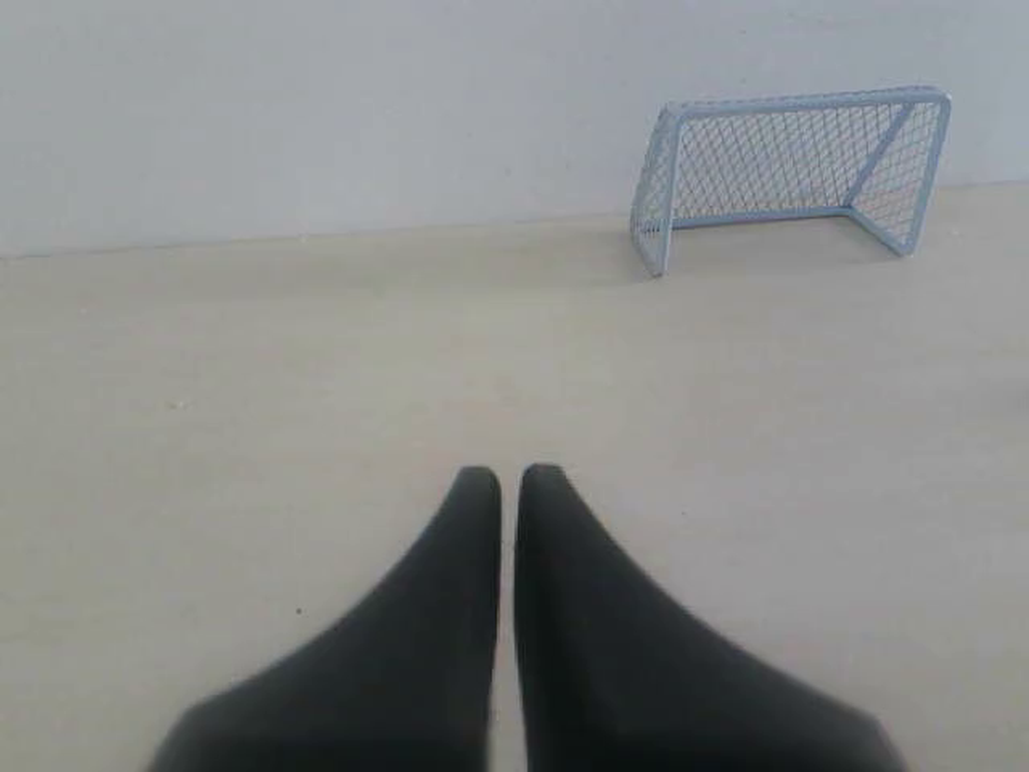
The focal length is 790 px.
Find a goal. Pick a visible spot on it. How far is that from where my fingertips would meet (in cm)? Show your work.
Where the fingertips would meet: at (522, 561), depth ≈ 12.0 cm
Goal: at (791, 174), depth ≈ 66.8 cm
Ahead = object depth - fingertip depth = 66.8 - 12.0 = 54.8 cm
Right of the fingertips ≈ 23.4 cm
Down from the fingertips ≈ -17.9 cm
Total distance = √(ahead² + right² + down²) = √(54.8² + 23.4² + (-17.9)²) = 62.2 cm
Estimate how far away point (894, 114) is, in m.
0.627
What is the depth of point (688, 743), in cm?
5.1
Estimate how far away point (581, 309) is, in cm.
56.6
